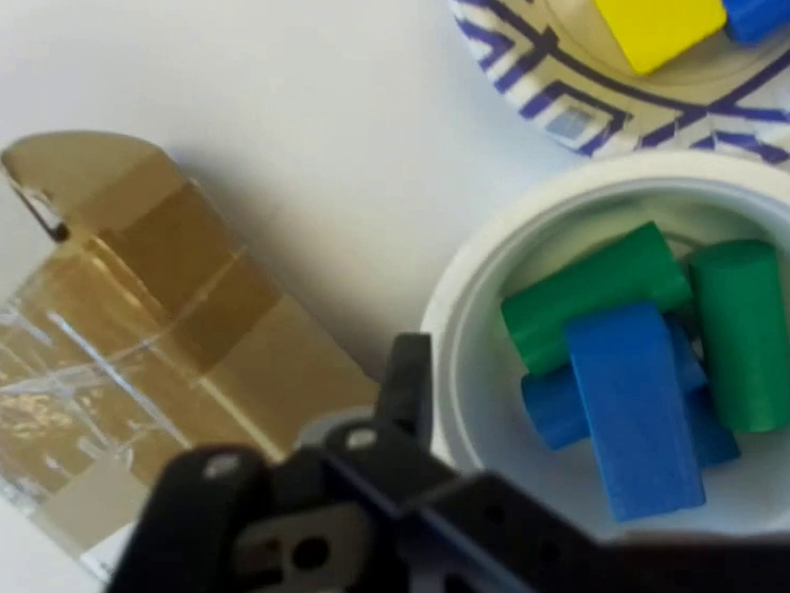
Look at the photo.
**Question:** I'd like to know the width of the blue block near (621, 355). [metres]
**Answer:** 0.032

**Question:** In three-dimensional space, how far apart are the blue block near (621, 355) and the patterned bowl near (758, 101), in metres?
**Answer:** 0.095

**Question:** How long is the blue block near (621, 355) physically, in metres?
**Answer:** 0.072

